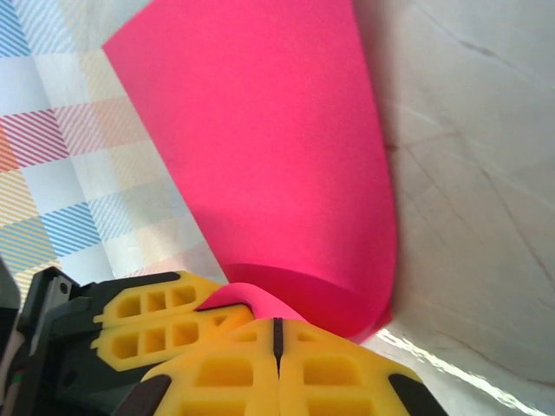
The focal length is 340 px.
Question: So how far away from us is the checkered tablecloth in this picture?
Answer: Maybe 54.5 centimetres.

